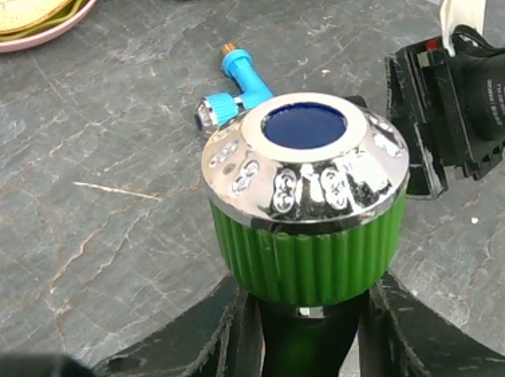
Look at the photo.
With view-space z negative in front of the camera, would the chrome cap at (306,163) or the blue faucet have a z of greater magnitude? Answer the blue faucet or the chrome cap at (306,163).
The blue faucet.
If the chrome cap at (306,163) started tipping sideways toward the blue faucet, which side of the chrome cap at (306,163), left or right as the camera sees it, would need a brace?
Left.
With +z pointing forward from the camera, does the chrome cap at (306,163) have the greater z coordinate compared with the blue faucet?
No.
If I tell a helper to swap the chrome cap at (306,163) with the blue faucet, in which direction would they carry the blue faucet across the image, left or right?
Right.
